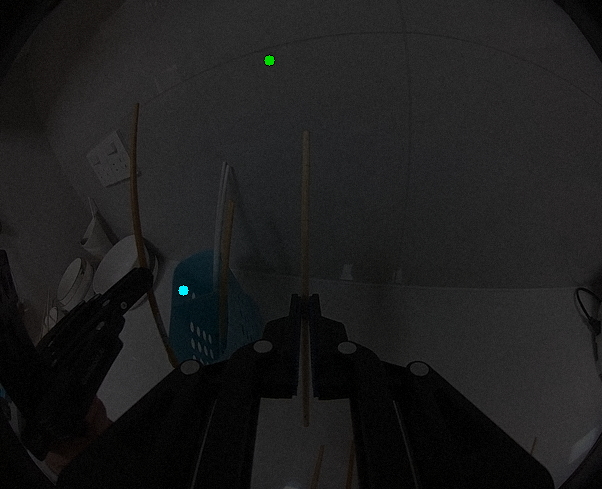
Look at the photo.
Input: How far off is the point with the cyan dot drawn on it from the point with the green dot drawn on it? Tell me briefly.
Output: Somewhere around 11.5 in.
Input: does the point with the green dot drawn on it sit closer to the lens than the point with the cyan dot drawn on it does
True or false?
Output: True.
